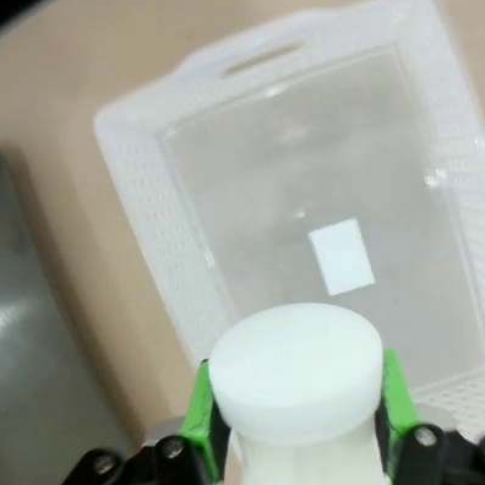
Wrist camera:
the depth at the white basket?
30.1 centimetres.

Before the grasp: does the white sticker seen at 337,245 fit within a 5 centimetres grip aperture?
yep

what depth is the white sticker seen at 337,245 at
Roughly 32.3 centimetres from the viewpoint.

